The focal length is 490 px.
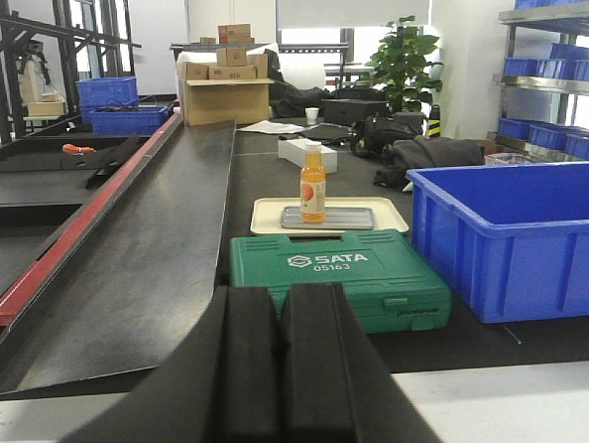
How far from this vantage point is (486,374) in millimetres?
754

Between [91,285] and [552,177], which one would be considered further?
[552,177]

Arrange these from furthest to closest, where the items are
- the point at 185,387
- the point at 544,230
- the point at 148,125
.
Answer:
the point at 148,125 > the point at 544,230 > the point at 185,387

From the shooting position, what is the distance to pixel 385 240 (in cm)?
93.5

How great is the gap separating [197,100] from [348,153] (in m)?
1.013

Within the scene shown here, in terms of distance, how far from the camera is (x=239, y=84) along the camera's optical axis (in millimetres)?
2602

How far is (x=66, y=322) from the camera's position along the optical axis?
2.586ft

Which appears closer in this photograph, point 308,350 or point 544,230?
point 308,350

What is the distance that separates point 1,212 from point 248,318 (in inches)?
65.23

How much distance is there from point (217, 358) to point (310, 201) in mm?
1116

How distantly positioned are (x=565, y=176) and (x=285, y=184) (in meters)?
0.792

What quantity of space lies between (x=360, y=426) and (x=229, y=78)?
267.8 cm

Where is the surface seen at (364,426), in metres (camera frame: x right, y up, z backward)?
(0.010, -0.029, -0.073)

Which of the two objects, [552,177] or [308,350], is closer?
[308,350]

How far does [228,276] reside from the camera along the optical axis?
871 millimetres

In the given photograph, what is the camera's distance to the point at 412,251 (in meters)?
0.894

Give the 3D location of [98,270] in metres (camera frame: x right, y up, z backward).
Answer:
(-0.384, -0.096, -0.960)

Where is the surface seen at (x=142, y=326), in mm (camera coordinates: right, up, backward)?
(-232, -159, -753)

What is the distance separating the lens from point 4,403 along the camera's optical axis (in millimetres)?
698

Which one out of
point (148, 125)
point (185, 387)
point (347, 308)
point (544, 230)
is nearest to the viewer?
point (185, 387)

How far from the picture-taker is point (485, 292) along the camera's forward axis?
0.787 m

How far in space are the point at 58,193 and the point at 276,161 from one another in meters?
0.843

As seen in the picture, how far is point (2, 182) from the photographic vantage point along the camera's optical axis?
80.67 inches
